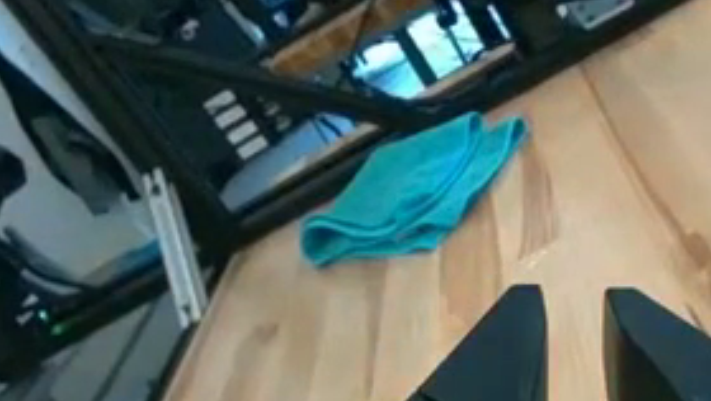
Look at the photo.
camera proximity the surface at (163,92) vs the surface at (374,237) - The surface at (374,237).
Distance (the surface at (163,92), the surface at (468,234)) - 37.7 centimetres.
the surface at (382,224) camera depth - 63.3 centimetres.
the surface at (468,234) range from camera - 56.4 centimetres.
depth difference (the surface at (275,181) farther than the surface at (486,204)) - 30.6 centimetres.
